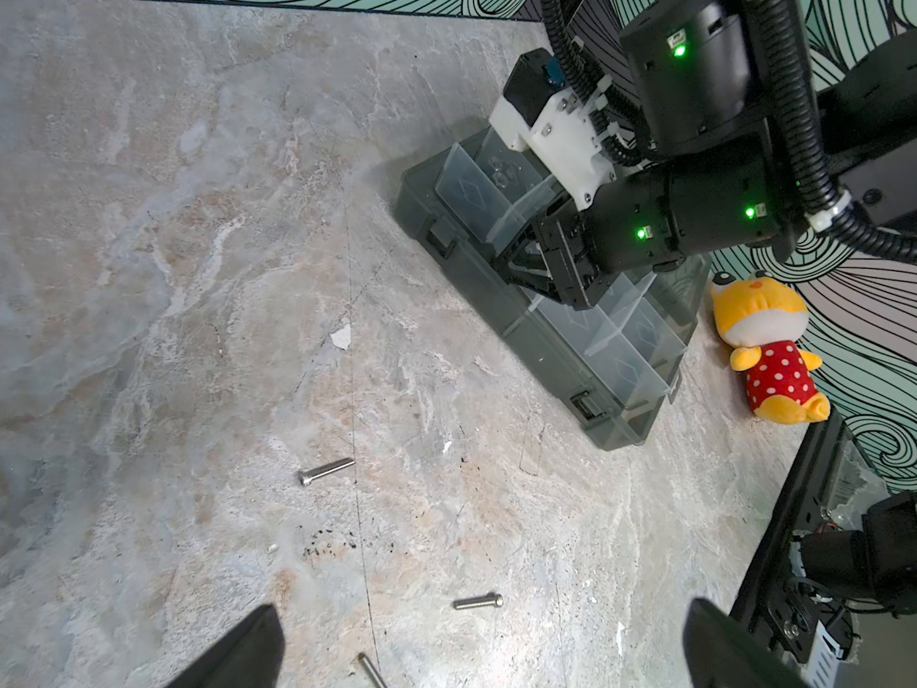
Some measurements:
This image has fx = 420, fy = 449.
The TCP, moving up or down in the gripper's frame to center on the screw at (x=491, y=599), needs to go 7.1 inches down.
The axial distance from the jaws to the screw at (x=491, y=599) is 5.4 inches.
